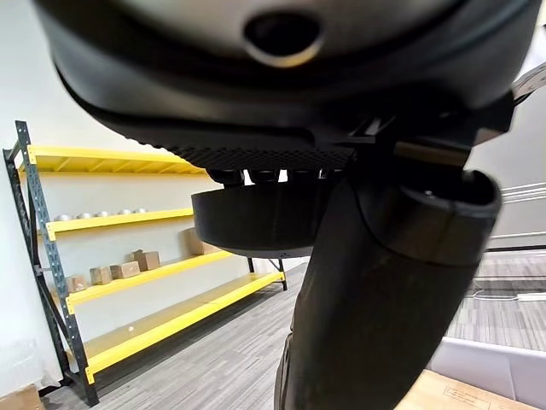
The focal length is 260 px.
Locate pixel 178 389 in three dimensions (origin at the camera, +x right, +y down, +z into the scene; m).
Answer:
(-0.469, 0.782, 1.153)

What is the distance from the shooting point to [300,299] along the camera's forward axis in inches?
3.43

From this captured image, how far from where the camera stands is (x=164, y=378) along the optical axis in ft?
4.13

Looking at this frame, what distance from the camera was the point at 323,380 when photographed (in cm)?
7.6

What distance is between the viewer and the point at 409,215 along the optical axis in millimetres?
52

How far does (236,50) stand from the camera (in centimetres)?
5.0

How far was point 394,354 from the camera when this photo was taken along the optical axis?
0.07 meters

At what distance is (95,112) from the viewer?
2.51 inches

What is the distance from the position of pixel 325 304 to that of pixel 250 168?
2.11 inches

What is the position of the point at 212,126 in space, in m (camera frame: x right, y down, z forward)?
(-0.017, -0.021, 0.062)

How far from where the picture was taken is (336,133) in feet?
0.21

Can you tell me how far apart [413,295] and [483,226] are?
0.02 meters

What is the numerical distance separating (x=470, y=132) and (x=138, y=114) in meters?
0.07

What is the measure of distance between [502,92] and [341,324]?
64 millimetres

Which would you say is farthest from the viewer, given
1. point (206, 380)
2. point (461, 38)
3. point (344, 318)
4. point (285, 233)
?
point (206, 380)

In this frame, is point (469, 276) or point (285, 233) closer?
point (469, 276)

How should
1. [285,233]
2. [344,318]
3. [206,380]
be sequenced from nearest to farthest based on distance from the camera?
[344,318] → [285,233] → [206,380]

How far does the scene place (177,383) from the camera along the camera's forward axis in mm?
1207

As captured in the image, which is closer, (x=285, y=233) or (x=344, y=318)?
(x=344, y=318)

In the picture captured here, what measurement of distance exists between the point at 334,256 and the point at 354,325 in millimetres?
18

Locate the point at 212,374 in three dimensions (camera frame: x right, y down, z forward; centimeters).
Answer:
(-33.9, 75.4, 121.9)

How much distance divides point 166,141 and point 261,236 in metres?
0.05

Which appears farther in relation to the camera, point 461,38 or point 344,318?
point 344,318
